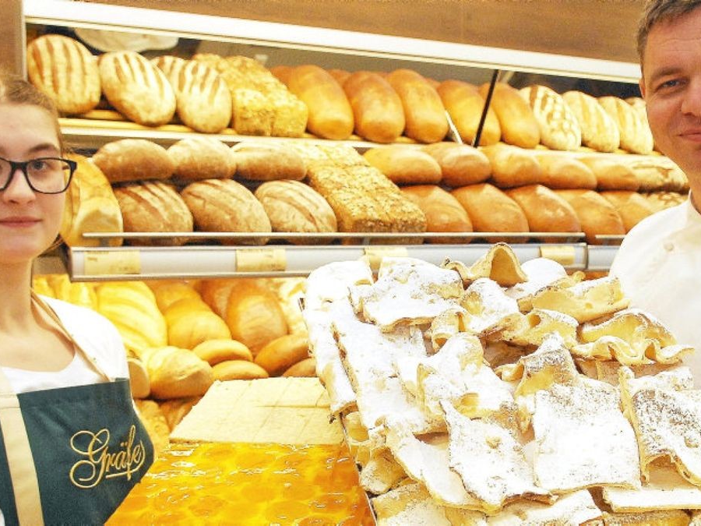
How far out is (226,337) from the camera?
2490 millimetres

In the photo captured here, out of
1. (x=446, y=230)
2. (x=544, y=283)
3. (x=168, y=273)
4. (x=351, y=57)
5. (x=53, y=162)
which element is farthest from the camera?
(x=351, y=57)

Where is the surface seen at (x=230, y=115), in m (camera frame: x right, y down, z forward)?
(-0.44, -0.54, 2.63)

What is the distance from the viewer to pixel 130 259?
209 centimetres

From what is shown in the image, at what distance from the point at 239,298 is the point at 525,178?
1224mm

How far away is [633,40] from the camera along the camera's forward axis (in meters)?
3.91

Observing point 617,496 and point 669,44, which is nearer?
point 617,496

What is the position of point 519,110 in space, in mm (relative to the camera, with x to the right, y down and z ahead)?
(752, -677, 3133)

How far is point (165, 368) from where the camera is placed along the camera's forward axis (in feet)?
7.32

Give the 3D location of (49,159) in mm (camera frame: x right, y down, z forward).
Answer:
(-533, -184, 1299)

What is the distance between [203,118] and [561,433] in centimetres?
205

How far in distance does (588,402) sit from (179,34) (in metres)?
1.98

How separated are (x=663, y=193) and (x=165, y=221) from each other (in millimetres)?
2178

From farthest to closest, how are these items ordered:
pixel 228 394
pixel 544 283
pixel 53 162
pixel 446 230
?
1. pixel 446 230
2. pixel 228 394
3. pixel 53 162
4. pixel 544 283

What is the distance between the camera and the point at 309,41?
99.7 inches

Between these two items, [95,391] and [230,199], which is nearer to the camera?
[95,391]

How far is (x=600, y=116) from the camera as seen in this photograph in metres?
3.27

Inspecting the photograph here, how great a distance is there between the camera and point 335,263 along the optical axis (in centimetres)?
139

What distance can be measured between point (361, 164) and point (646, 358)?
1866 mm

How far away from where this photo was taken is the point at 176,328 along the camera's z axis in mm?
2470

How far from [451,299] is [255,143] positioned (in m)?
1.65

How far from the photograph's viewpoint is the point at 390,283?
1.05 m
